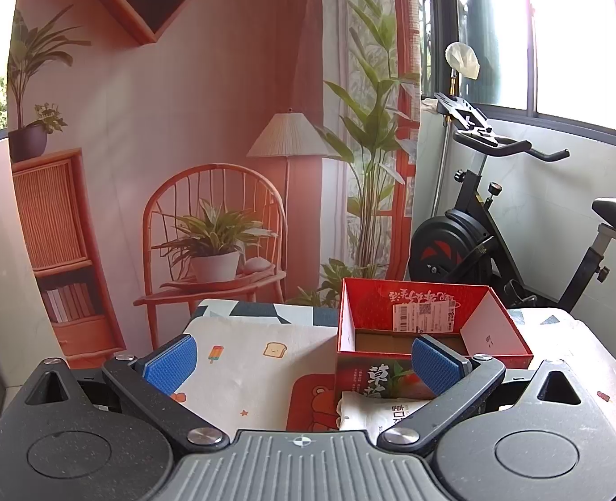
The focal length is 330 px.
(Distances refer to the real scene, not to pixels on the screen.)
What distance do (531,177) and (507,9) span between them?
94.8 cm

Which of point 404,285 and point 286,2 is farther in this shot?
point 286,2

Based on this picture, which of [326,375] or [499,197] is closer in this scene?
[326,375]

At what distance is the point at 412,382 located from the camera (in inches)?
17.46

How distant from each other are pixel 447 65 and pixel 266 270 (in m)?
1.477

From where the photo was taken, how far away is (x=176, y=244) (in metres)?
0.857

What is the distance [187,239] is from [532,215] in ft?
4.463

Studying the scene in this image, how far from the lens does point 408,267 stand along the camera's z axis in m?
1.614

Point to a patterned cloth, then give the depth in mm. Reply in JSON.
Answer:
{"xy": [256, 359], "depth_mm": 612}

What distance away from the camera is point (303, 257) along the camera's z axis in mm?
1061

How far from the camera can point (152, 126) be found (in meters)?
0.722

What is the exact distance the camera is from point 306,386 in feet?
1.801

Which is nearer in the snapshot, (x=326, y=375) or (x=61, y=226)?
(x=326, y=375)

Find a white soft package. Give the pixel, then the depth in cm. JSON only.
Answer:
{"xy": [381, 410], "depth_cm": 43.3}

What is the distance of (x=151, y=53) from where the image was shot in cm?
65.0

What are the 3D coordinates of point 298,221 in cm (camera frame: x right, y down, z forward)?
(-3.0, -8.7, 100.7)

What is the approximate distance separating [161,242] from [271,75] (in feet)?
1.753

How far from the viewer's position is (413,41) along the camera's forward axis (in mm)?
950

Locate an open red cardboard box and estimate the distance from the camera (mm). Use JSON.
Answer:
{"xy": [421, 314], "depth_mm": 648}

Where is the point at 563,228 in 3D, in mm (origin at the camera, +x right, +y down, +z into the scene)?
(1043, -95, 1072)
